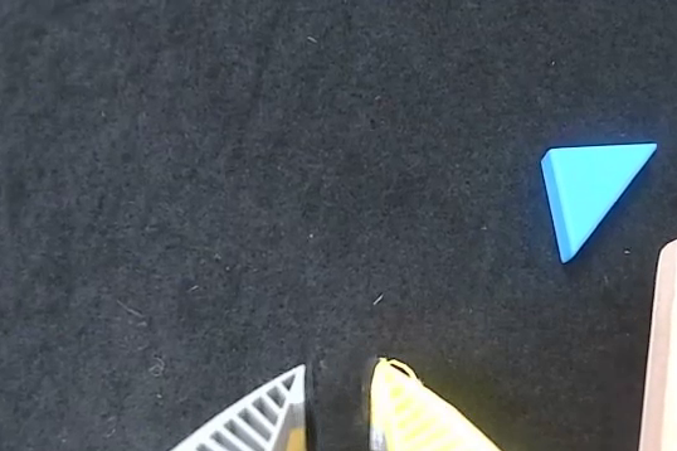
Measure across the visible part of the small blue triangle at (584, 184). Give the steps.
True size ≈ 2.4 cm
Opposite edges: (545, 154), (612, 205)
Size in the image = √((612 - 545)² + (205 - 154)²) = 84 px
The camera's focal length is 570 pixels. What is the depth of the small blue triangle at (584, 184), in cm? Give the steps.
Distance from the camera = focal length × true size / size in the image = 570 × 2.4 / 84 = 16.3 cm
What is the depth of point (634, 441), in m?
0.153
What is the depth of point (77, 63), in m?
0.183
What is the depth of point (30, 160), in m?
0.172
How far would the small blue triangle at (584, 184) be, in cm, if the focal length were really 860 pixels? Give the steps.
Distance from the camera = focal length × true size / size in the image = 860 × 2.4 / 84 = 24.6 cm
